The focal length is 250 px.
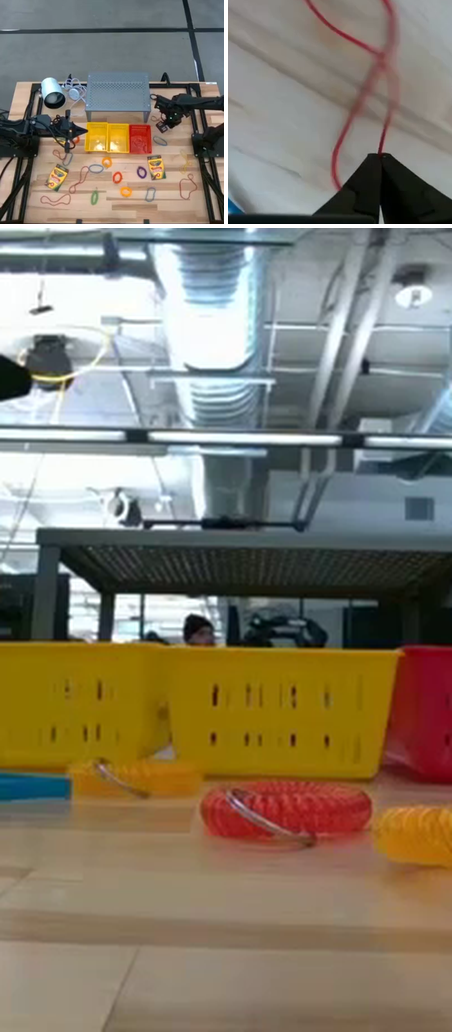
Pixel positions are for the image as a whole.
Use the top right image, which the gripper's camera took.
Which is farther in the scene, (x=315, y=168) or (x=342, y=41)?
(x=315, y=168)

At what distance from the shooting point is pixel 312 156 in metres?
0.131

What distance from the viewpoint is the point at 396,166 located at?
89 millimetres

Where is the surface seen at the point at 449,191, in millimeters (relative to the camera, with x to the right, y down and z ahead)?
(62, 45, 136)

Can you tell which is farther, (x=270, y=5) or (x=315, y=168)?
(x=315, y=168)

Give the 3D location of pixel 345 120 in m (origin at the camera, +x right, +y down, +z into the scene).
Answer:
(0.003, 0.004, 0.123)

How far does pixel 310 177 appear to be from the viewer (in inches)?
5.34

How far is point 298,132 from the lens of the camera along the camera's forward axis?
0.126 m

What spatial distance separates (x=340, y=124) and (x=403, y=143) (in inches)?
1.33

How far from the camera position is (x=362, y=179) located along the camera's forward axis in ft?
0.254

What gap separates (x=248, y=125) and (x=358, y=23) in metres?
0.071

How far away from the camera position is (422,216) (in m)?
0.055

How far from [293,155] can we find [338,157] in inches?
0.89

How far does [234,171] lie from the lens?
13.5 cm

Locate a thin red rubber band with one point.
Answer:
(373,81)

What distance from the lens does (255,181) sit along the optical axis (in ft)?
0.450
